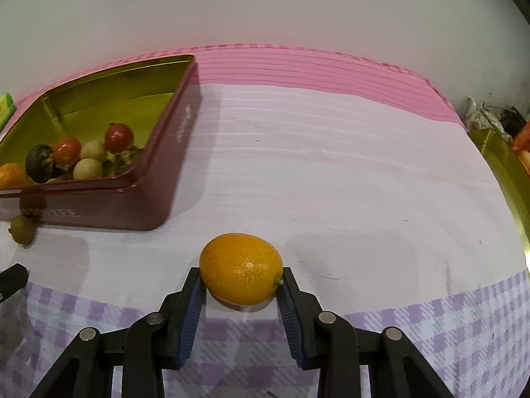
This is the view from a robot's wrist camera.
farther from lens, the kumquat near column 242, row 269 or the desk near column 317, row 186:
the desk
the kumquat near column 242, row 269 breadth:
1.6 inches
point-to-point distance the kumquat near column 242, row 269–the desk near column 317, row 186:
3.7 inches
